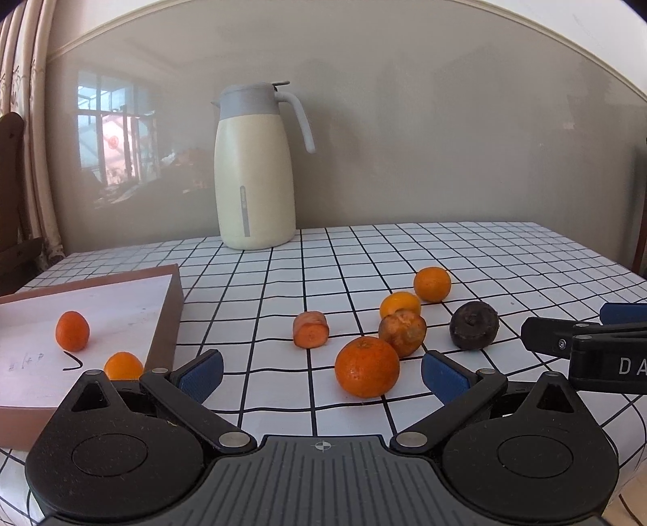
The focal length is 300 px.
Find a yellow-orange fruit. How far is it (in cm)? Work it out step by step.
Location: (399, 304)
Opposite edges: (380, 306), (420, 301)
Apparent span = √((420 - 380)² + (306 - 301)²) = 40 px
Real span ≈ 3.6 cm
Depth = focal length · real span / apparent span = 300 · 3.6 / 40 = 27.0 cm
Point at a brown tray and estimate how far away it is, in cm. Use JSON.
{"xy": [162, 324], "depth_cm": 20.8}
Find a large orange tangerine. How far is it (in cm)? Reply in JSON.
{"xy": [367, 366], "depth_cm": 17.6}
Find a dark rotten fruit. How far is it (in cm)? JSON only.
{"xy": [474, 325], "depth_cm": 21.7}
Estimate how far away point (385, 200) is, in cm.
59.7
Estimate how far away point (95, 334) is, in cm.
25.0
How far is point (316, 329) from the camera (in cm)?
23.3
